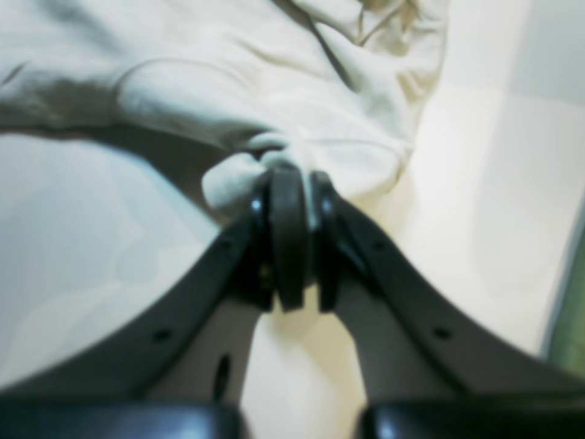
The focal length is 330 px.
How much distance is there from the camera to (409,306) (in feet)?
0.21

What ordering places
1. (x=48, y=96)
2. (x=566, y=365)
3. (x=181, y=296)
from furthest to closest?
(x=566, y=365) → (x=48, y=96) → (x=181, y=296)

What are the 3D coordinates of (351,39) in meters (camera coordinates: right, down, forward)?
(0.037, -0.112, 0.207)

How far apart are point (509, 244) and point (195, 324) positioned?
0.25 meters

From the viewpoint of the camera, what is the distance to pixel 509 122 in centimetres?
25.2

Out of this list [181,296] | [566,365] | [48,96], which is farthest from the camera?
[566,365]

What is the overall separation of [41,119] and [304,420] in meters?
0.22

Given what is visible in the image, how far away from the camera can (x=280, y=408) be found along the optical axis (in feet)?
0.62

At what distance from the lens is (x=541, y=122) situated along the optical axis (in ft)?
0.85

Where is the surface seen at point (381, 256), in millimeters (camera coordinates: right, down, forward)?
(21, 9, 79)

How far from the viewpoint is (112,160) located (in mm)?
192

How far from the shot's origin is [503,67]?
26.0cm

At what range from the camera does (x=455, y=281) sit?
0.22 m

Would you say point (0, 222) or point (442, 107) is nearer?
point (0, 222)

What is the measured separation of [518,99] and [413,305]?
273 mm

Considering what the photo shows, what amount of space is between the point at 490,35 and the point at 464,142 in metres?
0.10

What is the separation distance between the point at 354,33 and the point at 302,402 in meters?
0.22

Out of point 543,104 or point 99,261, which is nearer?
point 99,261

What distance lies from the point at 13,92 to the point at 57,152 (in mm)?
35

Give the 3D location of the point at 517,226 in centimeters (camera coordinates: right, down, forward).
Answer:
(16.7, 0.5, 24.0)

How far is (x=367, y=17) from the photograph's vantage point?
0.21 m

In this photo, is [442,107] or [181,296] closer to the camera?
[181,296]

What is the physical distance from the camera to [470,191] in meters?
0.24
